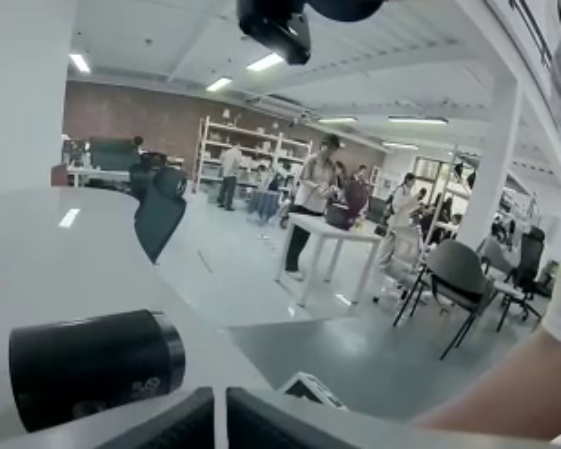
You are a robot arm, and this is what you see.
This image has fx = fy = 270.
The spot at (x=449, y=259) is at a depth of 1717 millimeters.
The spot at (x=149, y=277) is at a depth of 374 millimeters.
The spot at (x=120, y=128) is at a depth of 4427 millimeters.
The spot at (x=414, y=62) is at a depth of 2878 millimeters.
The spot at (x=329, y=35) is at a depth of 3002 millimeters.
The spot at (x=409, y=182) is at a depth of 3676 millimeters.
